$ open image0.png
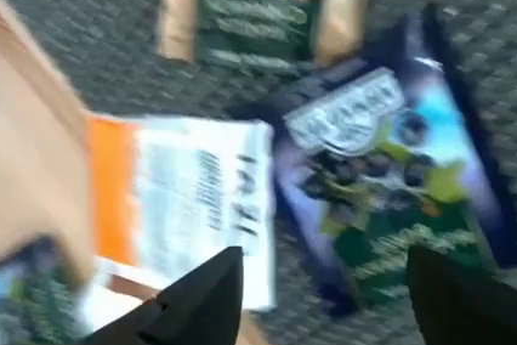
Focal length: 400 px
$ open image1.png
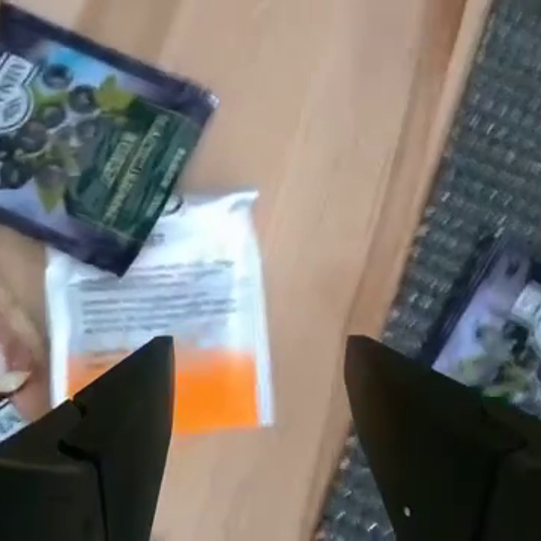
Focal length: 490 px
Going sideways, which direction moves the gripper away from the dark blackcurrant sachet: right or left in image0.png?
Left
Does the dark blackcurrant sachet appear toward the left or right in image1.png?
Left
